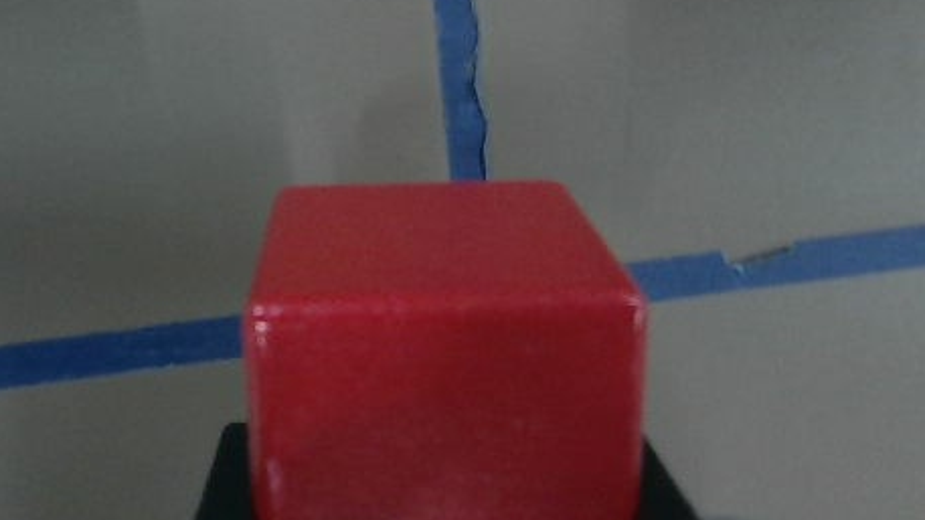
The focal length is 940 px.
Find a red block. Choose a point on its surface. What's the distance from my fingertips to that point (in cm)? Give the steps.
Where the fingertips would meet: pixel (426, 471), depth ≈ 16.0 cm
Red block: pixel (444, 334), depth ≈ 11.8 cm
Ahead = object depth − fingertip depth = 11.8 − 16.0 = -4.2 cm
Right of the fingertips ≈ -0.1 cm
Down from the fingertips ≈ -3.2 cm
Distance = √(ahead² + right² + down²) = √((-4.2)² + (-0.1)² + (-3.2)²) = 5.3 cm
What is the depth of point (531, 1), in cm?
20.0
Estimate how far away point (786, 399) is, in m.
0.216
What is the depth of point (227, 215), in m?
0.204
